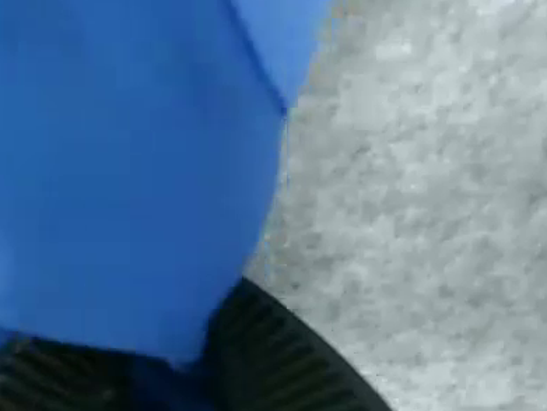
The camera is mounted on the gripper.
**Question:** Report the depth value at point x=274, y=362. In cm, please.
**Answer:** 10.3 cm

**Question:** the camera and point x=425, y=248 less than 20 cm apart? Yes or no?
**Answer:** Yes

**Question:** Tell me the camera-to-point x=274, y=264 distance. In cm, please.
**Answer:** 13.7 cm

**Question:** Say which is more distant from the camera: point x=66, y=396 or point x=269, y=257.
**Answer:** Point x=269, y=257

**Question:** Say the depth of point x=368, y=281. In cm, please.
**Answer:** 14.0 cm

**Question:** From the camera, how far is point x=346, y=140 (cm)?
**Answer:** 11.5 cm

